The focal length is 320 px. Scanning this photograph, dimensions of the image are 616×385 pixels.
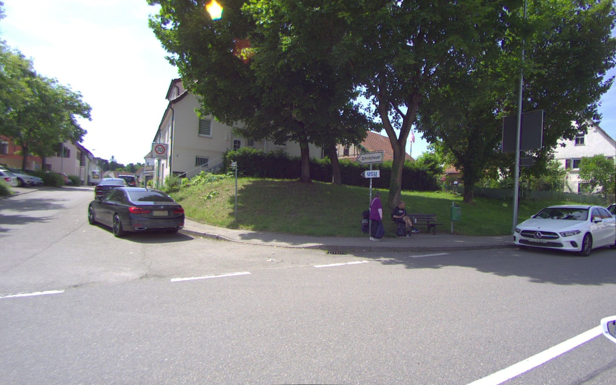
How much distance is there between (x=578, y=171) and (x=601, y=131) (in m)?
7.75

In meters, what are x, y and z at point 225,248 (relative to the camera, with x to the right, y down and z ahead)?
(-2.32, 1.42, 8.64)

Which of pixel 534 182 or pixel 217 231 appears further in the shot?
pixel 534 182

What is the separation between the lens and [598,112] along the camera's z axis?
19773mm

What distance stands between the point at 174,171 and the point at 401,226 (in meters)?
14.6

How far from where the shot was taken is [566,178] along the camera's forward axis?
33.9 m

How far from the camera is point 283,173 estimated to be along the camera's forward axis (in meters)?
22.0

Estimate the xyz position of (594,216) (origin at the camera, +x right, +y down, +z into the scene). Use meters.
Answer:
(8.57, 0.63, 9.51)

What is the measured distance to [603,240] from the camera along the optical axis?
1008 cm

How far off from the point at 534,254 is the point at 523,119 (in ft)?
22.2

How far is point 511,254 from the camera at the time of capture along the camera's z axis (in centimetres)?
868

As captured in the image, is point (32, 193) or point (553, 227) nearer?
point (553, 227)

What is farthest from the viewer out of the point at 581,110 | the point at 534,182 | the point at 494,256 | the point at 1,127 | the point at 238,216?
the point at 1,127

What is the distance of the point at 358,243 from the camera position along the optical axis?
9.40 m

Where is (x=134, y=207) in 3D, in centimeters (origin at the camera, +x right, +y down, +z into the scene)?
(-525, 35, 944)

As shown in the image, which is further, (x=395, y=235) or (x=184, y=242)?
(x=395, y=235)

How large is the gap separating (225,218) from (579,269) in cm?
1106

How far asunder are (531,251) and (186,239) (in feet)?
33.9

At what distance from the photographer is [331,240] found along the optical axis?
31.6 ft

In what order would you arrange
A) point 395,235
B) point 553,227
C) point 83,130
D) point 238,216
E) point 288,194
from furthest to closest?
point 83,130
point 288,194
point 238,216
point 395,235
point 553,227

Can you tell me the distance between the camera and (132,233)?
33.6ft

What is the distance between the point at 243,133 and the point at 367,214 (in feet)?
38.1

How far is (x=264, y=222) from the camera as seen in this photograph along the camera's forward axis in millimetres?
12013
